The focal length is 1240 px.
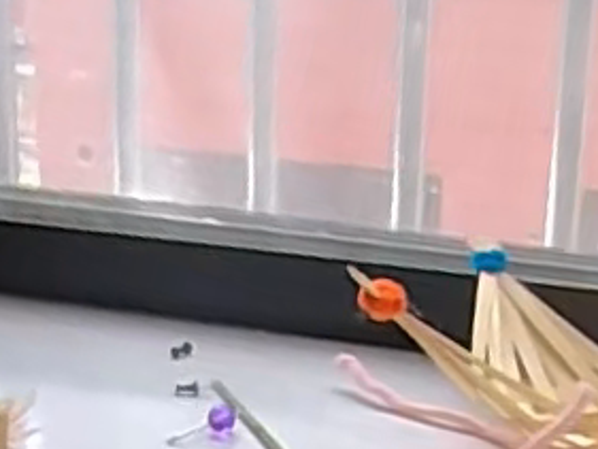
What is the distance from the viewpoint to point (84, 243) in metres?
0.81

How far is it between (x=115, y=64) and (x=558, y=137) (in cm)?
33.9

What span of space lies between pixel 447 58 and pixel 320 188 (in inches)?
5.26

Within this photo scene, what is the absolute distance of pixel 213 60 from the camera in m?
0.91

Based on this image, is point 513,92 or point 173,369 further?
point 513,92

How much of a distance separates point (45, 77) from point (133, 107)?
0.262ft

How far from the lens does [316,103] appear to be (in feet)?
2.93

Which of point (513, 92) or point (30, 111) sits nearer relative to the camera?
point (513, 92)

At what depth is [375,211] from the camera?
2.902 feet

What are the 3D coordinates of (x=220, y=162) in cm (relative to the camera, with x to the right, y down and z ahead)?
(-5.9, -4.6, 92.1)

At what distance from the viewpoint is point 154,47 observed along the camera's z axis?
91.8 cm

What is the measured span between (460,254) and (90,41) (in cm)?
38.1

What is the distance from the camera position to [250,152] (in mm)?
914

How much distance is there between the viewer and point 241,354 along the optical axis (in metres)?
0.74

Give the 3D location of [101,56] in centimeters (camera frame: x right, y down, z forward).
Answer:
(-15.2, -12.9, 95.4)

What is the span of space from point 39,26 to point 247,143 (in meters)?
0.19

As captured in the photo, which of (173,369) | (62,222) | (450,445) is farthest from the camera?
(62,222)

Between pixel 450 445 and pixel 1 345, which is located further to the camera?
pixel 1 345

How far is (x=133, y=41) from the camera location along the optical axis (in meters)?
0.93

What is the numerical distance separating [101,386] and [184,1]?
337 mm

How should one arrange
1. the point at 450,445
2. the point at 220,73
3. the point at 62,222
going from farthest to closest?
1. the point at 220,73
2. the point at 62,222
3. the point at 450,445

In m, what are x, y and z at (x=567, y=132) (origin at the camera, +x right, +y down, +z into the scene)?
(0.181, -0.062, 0.832)

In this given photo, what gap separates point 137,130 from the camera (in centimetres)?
93.5
